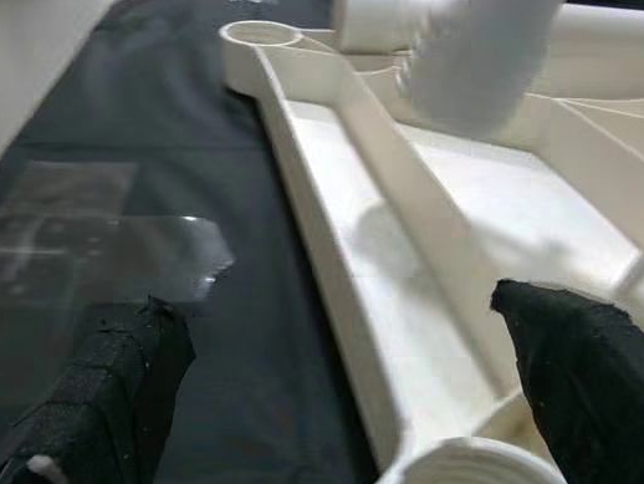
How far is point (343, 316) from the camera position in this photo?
0.179 metres

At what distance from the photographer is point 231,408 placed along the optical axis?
16.4 centimetres

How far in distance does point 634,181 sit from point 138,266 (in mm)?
246

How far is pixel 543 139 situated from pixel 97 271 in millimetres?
258

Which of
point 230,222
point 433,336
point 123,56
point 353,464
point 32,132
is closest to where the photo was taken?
point 353,464

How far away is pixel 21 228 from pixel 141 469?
0.634ft

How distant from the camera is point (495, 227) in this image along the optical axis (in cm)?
24.7

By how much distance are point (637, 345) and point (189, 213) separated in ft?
0.679

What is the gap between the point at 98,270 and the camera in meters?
0.210

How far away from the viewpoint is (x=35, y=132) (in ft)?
0.983

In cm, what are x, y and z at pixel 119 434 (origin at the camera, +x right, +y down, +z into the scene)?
(-2.8, 2.7, 6.9)

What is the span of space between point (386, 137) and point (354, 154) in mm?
27

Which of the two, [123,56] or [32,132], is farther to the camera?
[123,56]

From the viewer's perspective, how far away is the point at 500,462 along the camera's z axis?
0.369ft

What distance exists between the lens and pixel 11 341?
7.05 inches

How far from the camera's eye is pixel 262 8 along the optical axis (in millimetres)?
519

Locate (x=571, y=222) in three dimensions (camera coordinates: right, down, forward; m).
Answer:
(0.130, -0.010, 0.264)

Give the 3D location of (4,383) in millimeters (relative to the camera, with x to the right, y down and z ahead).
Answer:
(-106, 47, 165)

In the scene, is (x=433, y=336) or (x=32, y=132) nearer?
(x=433, y=336)

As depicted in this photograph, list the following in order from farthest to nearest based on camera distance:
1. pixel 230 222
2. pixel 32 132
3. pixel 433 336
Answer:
pixel 32 132 > pixel 230 222 > pixel 433 336

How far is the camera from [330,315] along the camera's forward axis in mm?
197

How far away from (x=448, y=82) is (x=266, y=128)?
178 mm
